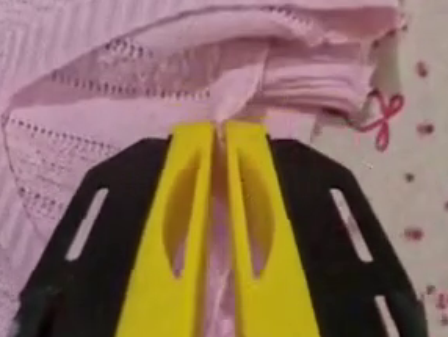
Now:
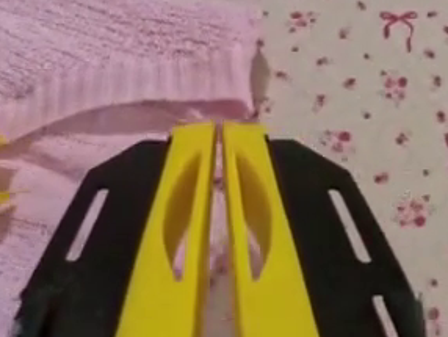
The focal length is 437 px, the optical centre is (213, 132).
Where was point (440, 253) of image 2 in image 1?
out of view
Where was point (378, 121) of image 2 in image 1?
out of view
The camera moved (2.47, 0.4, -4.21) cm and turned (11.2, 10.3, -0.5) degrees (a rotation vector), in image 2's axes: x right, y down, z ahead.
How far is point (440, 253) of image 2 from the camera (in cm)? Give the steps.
Match in image 1: out of view, so can't triangulate
Depth ≈ 21.5 cm
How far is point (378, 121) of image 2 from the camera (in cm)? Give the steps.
Match in image 1: out of view, so can't triangulate
Depth ≈ 25.2 cm
